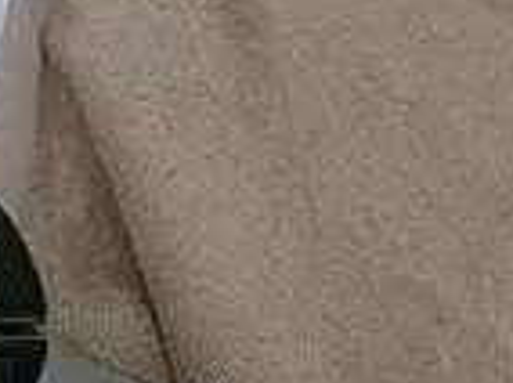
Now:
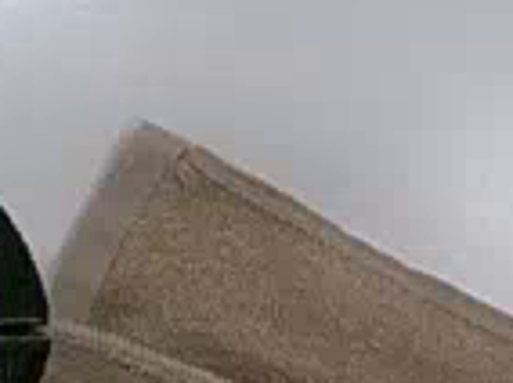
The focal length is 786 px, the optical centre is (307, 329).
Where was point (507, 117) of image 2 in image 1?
out of view
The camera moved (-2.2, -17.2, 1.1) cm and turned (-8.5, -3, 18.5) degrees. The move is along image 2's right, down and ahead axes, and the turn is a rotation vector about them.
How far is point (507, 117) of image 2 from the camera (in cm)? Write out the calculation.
In image 1: out of view, so can't triangulate
Depth ≈ 33.1 cm
